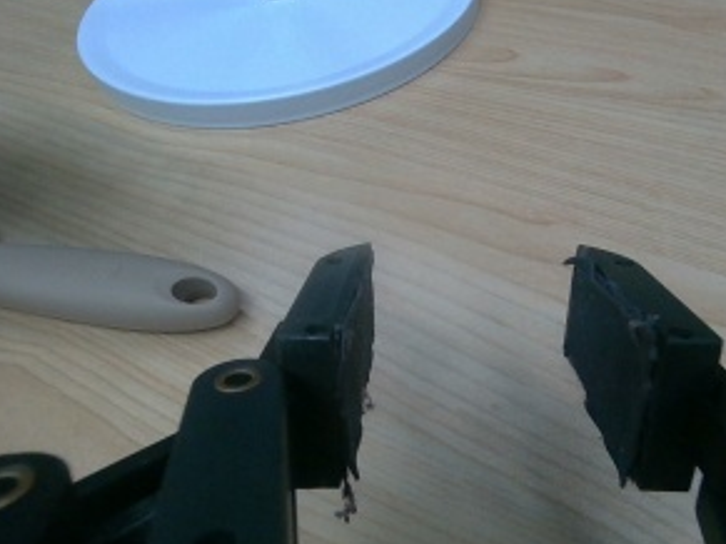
[INFO] the spot at (490, 415) depth (from camera): 5.6 in
[INFO] straight-line distance the spot at (432, 195) to the spot at (170, 420): 4.4 in
[INFO] the spot at (18, 313) z-depth: 7.5 in
[INFO] deeper of the spot at (477, 435) and the spot at (335, 210): the spot at (335, 210)
[INFO] camera depth of the spot at (315, 353): 2.9 in
[INFO] the spot at (432, 195) depth: 7.7 in
[INFO] measured depth of the spot at (170, 420): 6.1 in
[INFO] Euclidean distance the spot at (315, 353) to the spot at (335, 210): 5.0 in
